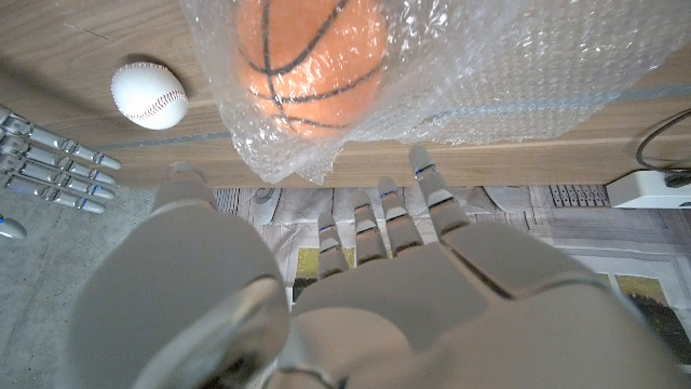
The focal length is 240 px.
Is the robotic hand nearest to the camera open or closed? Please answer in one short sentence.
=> The hand is open.
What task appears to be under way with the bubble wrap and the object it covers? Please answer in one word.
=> Wrapping
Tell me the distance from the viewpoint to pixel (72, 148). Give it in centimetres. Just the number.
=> 33.5
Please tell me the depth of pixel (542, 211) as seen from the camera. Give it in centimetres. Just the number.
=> 48.5
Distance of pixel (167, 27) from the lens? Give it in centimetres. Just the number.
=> 25.1
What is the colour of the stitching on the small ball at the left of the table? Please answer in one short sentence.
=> The stitching is red.
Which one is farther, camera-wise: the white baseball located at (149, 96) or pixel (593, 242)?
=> pixel (593, 242)
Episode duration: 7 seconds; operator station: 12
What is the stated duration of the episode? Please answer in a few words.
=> 7 seconds
